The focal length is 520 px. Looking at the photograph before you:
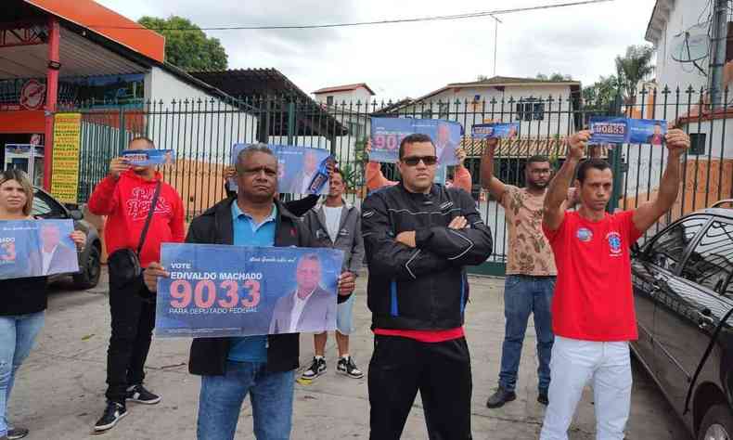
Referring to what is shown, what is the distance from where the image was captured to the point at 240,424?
3621 mm

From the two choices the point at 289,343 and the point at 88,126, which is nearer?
the point at 289,343

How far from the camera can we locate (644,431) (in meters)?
3.67

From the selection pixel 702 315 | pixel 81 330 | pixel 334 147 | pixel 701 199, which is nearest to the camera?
pixel 702 315

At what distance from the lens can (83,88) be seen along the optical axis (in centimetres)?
1648

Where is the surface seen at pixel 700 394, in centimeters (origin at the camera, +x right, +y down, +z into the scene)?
(182, 96, 287)

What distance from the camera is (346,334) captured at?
4.52 m

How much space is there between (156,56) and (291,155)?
42.6ft

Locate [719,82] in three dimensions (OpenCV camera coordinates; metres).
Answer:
(10.90, -4.25, 16.19)

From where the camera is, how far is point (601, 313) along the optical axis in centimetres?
265

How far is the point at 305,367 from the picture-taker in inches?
187

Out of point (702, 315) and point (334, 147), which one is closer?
point (702, 315)

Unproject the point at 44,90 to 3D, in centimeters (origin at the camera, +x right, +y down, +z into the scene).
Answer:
(-964, -387, 1568)

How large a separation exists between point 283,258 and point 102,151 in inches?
383

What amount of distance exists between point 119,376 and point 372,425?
2.04m

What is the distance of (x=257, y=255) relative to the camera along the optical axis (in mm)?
2244

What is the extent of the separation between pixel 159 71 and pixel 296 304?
15.2 metres

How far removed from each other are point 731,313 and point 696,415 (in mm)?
651

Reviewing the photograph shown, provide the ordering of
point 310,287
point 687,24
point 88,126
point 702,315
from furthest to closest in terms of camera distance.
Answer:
1. point 687,24
2. point 88,126
3. point 702,315
4. point 310,287

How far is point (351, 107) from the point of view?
8125 millimetres

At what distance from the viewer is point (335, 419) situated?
3.74 m

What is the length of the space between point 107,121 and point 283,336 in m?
9.99

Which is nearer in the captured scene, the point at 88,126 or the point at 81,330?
the point at 81,330
